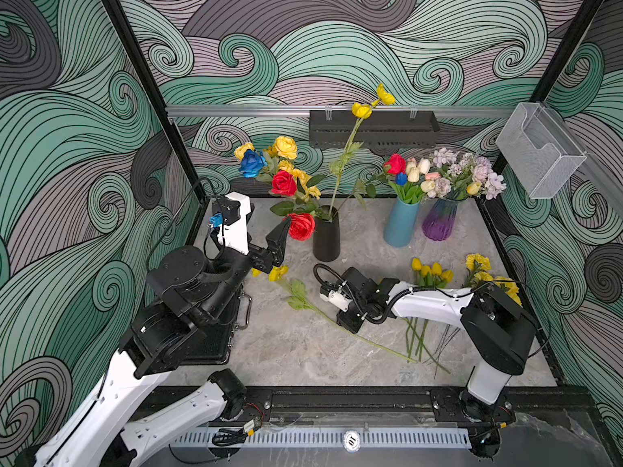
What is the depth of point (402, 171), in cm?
75.6
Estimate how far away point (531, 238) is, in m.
0.988
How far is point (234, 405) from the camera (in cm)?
64.7
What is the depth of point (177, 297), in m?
0.364
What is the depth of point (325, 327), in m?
0.885
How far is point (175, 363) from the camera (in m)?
0.407
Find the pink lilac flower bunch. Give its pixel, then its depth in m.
(462, 174), 0.906 m
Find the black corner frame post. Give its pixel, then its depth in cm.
(494, 173), 87.5 cm
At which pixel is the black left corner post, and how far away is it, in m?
(181, 155), 1.087 m
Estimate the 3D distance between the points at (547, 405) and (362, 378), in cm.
47.6
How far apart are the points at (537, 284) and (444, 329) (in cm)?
36.7
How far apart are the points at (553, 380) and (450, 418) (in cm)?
31.2
